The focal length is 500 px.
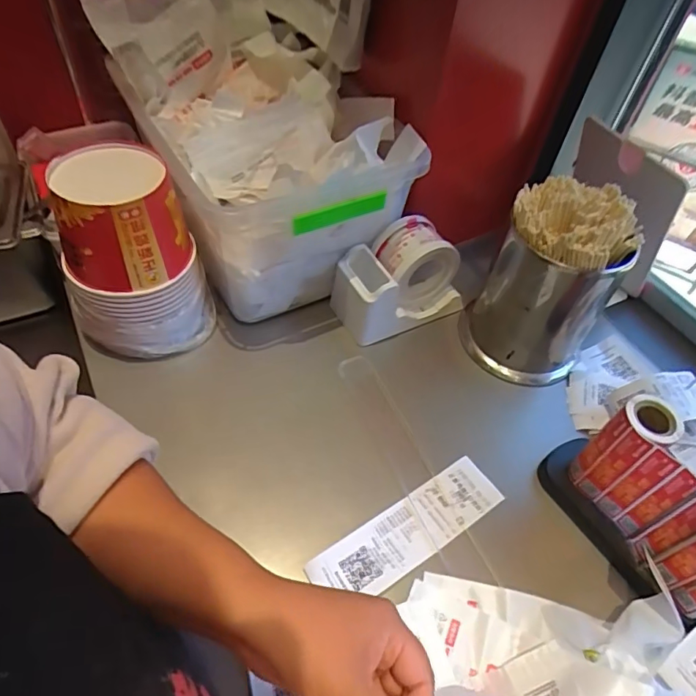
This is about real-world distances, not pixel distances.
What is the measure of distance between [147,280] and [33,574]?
343mm

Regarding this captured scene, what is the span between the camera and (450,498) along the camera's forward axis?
48.7 centimetres

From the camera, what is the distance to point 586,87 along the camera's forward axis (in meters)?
0.575

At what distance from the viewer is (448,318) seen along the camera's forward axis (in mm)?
635

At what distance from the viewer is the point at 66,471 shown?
0.291 meters

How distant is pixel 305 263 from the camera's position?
1.878 ft

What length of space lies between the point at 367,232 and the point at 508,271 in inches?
6.33

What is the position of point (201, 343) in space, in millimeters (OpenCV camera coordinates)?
(-167, -5, 577)

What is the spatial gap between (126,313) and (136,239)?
0.086 m

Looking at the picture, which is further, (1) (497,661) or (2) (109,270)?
(2) (109,270)

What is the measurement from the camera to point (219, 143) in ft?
1.902

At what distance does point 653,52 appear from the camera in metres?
0.583

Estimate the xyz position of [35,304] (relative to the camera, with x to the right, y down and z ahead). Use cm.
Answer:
(-41.0, -5.7, 66.3)

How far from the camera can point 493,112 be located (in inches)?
24.25

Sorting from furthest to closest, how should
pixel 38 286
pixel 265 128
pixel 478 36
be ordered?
pixel 38 286 → pixel 265 128 → pixel 478 36

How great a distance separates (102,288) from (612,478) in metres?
0.501

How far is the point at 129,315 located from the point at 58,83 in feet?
1.577

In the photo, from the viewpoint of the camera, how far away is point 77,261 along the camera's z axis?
0.472 metres

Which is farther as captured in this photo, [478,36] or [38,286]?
[38,286]

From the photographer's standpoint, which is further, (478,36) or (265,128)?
(265,128)

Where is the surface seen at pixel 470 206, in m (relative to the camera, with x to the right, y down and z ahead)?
(0.179, -0.207, 0.738)

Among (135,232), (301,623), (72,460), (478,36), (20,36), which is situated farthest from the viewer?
(20,36)

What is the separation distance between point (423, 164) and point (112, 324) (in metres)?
0.362
